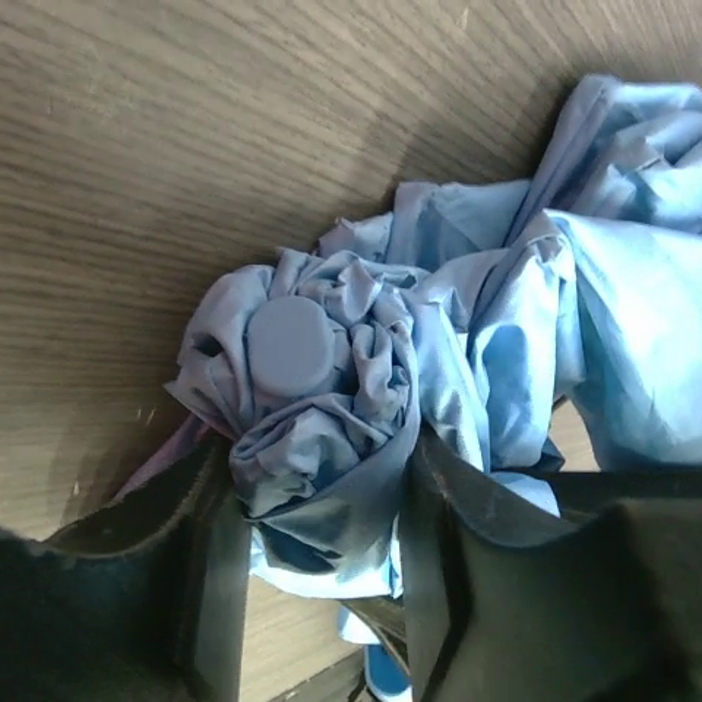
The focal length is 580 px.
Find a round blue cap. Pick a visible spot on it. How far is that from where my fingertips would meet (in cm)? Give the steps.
Where the fingertips would meet: pixel (323, 424), depth ≈ 14.9 cm
Round blue cap: pixel (290, 344), depth ≈ 11.0 cm
Forward = object depth - fingertip depth = 11.0 - 14.9 = -3.9 cm
Right of the fingertips ≈ -0.5 cm
Down from the fingertips ≈ -2.0 cm
Total distance = √(forward² + right² + down²) = √((-3.9)² + (-0.5)² + (-2.0)²) = 4.4 cm
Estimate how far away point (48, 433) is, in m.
0.12
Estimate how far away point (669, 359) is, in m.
0.15
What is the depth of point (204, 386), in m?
0.11
